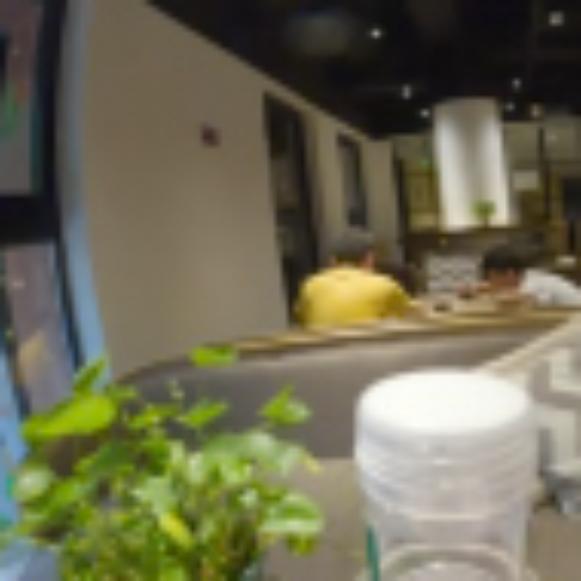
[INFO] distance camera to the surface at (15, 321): 60 inches
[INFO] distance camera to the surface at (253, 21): 129 inches
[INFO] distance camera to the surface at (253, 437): 15 inches
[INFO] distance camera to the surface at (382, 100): 222 inches
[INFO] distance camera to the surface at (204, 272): 102 inches
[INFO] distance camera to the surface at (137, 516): 15 inches
